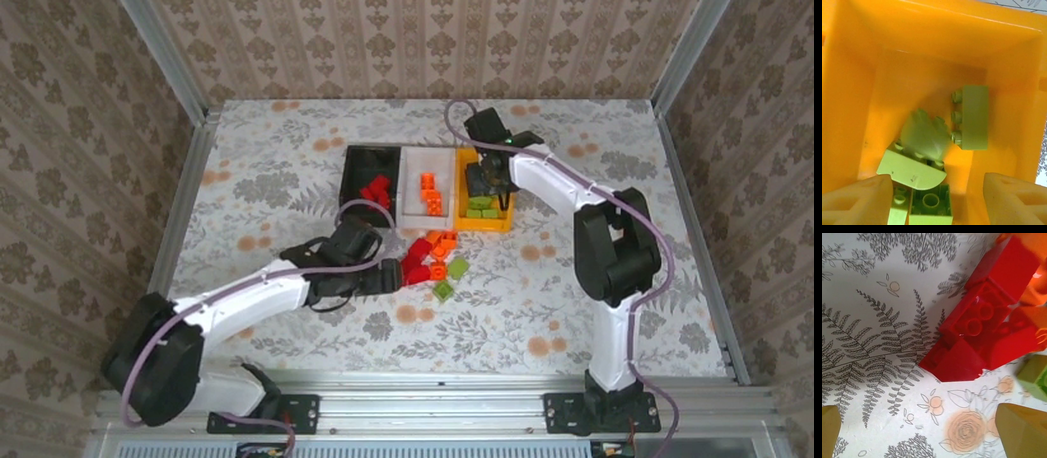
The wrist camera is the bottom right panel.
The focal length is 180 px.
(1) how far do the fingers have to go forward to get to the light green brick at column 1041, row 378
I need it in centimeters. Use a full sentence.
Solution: The approach depth from the fingertips to the light green brick at column 1041, row 378 is about 6.3 cm.
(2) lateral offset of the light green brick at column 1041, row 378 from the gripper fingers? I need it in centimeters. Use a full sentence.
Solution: Centering the tool tip on the light green brick at column 1041, row 378 calls for a sideways translation of 11.1 cm to the right.
